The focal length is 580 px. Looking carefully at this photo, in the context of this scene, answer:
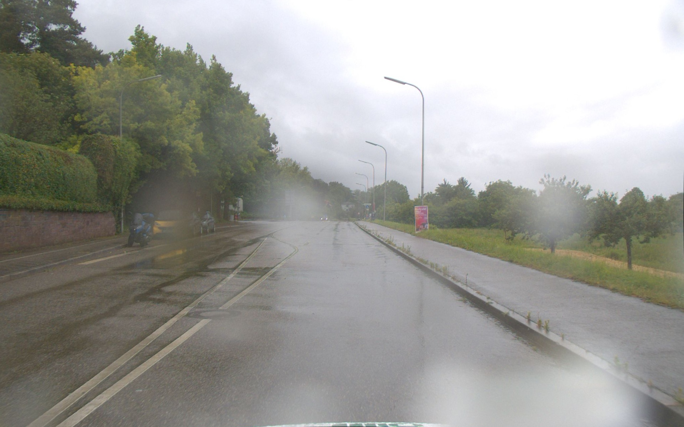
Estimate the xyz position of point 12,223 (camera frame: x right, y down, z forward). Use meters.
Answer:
(-10.76, 0.43, 18.45)

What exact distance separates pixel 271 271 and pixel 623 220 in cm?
2635

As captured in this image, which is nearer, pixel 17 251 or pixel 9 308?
pixel 9 308

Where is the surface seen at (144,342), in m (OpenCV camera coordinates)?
(-2.32, 1.45, 6.57)

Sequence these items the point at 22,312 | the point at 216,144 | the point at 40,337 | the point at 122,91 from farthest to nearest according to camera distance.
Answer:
the point at 216,144 > the point at 122,91 > the point at 22,312 > the point at 40,337

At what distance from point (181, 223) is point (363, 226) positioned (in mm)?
25228

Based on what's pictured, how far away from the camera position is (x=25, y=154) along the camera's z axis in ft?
64.2

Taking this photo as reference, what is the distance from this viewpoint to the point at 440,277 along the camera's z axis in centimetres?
1372

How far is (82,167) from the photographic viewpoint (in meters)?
25.0

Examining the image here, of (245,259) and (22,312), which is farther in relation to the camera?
(245,259)

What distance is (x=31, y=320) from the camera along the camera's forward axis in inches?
310

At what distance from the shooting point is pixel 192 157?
133 feet

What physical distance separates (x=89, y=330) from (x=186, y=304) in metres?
2.20

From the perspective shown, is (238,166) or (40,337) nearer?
(40,337)

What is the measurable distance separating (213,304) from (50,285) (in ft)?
13.6

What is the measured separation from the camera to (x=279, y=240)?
2832 centimetres

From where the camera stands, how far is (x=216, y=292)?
35.5 ft

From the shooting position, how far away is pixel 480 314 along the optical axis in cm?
891

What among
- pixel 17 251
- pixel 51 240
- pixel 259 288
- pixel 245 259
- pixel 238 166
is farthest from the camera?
pixel 238 166

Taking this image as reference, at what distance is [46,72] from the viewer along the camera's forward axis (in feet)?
112

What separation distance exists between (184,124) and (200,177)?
5.25 m

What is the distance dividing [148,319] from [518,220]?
1639 inches

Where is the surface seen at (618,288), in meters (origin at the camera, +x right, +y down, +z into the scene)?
(4.69, 1.30, 9.95)
